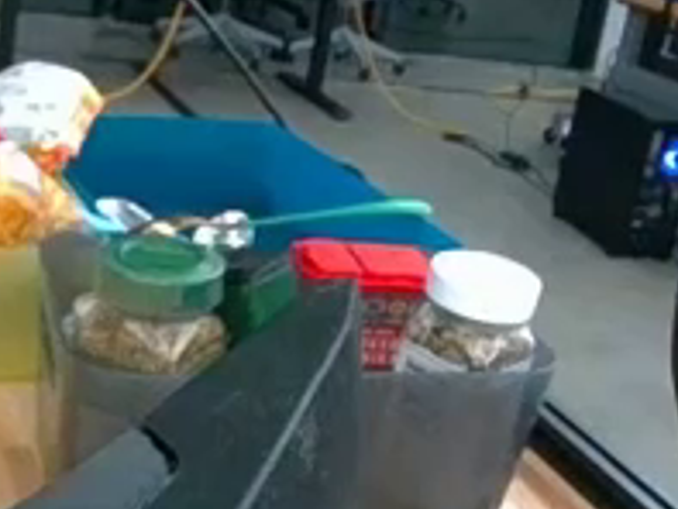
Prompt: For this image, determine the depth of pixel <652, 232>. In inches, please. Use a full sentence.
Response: The range from the camera to pixel <652, 232> is 141.5 inches.

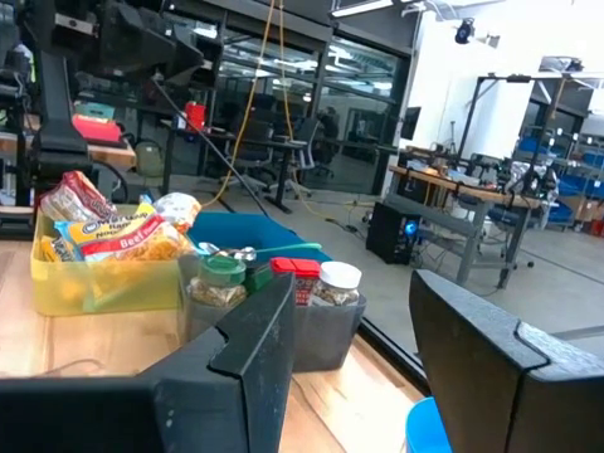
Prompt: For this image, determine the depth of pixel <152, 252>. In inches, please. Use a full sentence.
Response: The range from the camera to pixel <152, 252> is 19.6 inches.

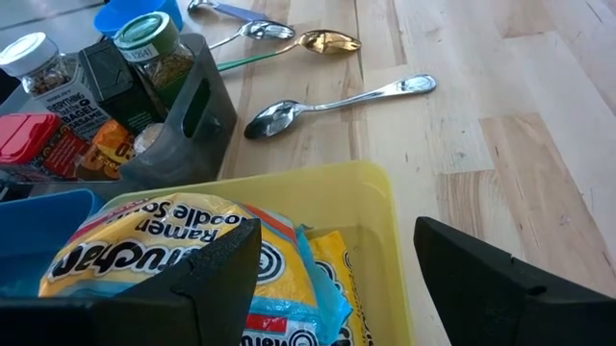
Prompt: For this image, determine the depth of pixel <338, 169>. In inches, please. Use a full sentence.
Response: The range from the camera to pixel <338, 169> is 7.0 inches.

